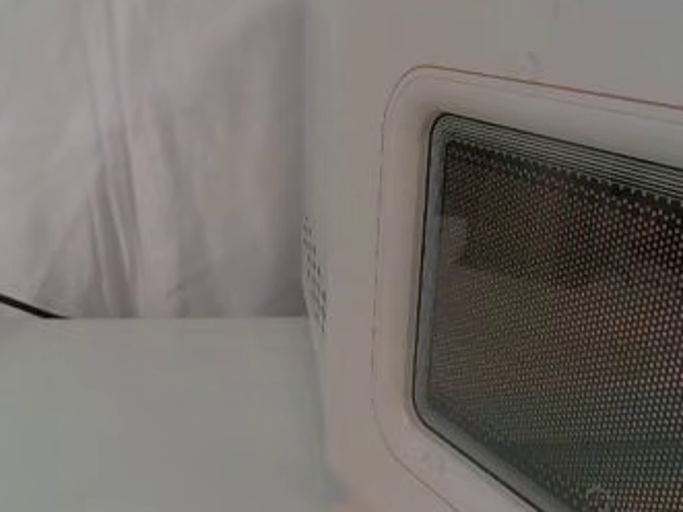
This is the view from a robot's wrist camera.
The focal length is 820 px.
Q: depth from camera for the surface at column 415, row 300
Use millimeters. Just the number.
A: 311
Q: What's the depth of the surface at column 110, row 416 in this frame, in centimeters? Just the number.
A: 47.6
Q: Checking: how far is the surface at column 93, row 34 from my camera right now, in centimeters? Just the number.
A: 62.9
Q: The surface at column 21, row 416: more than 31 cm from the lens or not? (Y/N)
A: Y.
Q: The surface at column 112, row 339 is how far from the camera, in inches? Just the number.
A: 23.0
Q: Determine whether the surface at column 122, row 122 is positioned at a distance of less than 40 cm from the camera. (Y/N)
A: N.
